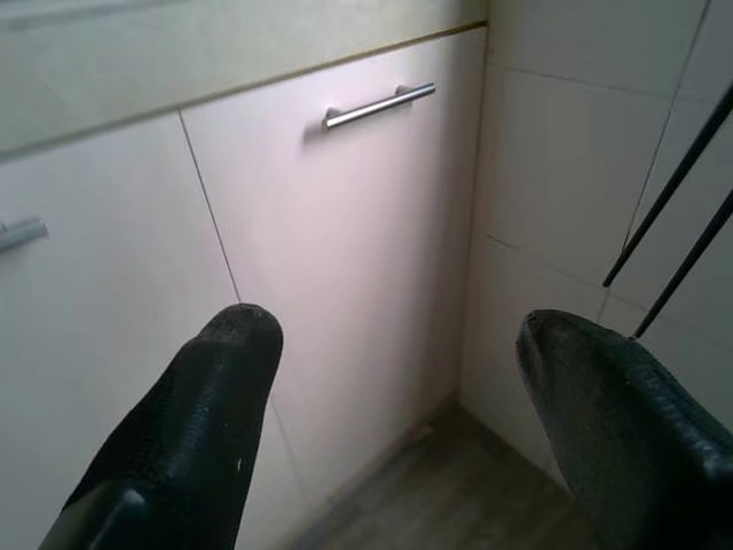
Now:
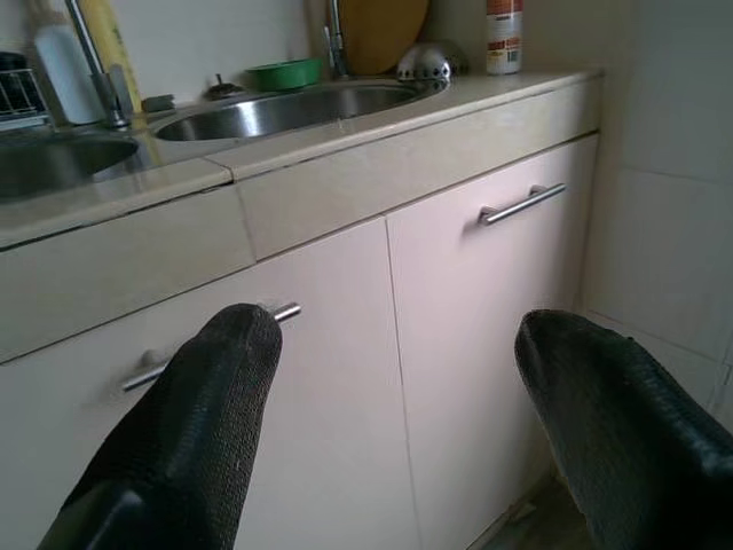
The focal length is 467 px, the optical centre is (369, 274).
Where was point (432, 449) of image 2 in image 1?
[297, 384]
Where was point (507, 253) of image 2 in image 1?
[372, 167]
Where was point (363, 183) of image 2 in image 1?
[133, 64]
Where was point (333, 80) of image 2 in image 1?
out of view
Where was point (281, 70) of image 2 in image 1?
out of view
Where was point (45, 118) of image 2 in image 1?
out of view
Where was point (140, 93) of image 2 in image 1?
out of view
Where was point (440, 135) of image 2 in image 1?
[251, 6]
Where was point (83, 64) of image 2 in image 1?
out of view
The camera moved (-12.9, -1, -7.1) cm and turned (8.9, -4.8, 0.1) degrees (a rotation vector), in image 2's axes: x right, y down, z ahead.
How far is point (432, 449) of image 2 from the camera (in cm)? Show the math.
Same point in image 1: (297, 384)
Lens distortion: small
Without the rotation = (297, 384) rotated by (-8.9, 4.8, -0.1) degrees = (334, 463)
Disparity in x = 334 − 432 = -98 px
Pixels from centre = 334 − 369 = -35 px
Depth = (focal length × move right − pixels from centre × move ahead) ÷ disparity = (467 × (-12.9) − (-35) × (-7.1)) ÷ (-98) = (-6024.3 − 248.5) ÷ (-98) = -6272.8 ÷ (-98) = 64.0 cm
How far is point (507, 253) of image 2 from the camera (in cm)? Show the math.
Same point in image 1: (372, 167)
Lens distortion: small
Without the rotation = (372, 167) rotated by (-8.9, 4.8, -0.1) degrees = (411, 241)
Disparity in x = 411 − 507 = -96 px
Pixels from centre = 411 − 369 = 42 px
Depth = (focal length × move right − pixels from centre × move ahead) ÷ disparity = (467 × (-12.9) − 42 × (-7.1)) ÷ (-96) = (-6024.3 − (-298.2)) ÷ (-96) = -5726.1 ÷ (-96) = 59.6 cm
